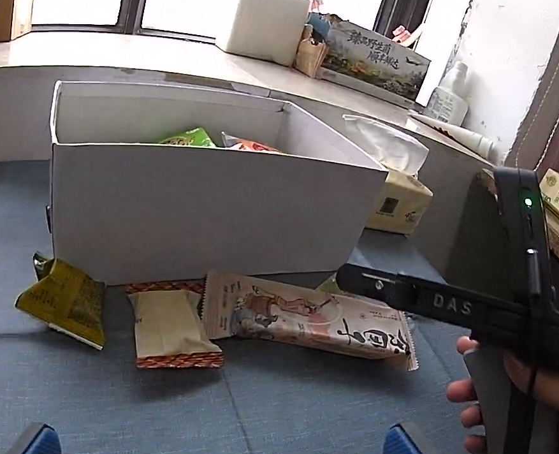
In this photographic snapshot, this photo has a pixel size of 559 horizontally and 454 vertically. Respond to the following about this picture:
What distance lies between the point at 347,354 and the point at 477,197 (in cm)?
62.9

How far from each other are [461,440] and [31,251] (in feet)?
1.316

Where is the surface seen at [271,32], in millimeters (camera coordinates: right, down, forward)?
(-5, -447, 819)

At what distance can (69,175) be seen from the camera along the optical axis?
22.5cm

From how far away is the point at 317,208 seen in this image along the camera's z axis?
345 millimetres

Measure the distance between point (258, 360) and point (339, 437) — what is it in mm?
81

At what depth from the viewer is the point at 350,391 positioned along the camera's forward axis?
274 millimetres

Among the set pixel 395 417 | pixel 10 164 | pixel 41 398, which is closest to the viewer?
pixel 41 398

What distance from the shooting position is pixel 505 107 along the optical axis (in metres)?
0.746

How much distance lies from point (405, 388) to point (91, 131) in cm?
41.1

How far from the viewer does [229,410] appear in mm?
227

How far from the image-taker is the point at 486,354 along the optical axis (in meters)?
0.212

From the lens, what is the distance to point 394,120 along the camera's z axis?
0.656 m

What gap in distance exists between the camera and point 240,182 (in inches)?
11.53

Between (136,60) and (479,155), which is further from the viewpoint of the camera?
(479,155)

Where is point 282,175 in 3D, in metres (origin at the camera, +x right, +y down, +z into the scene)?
(0.003, -0.040, 0.307)

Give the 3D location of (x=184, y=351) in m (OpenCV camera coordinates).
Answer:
(-0.061, 0.080, 0.238)

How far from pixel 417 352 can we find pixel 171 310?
0.228m

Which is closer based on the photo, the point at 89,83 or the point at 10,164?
the point at 89,83

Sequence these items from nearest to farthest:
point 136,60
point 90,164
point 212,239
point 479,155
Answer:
point 90,164, point 212,239, point 136,60, point 479,155

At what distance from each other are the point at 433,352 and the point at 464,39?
85.0cm

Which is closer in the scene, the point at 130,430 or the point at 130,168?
the point at 130,430

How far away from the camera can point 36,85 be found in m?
0.391
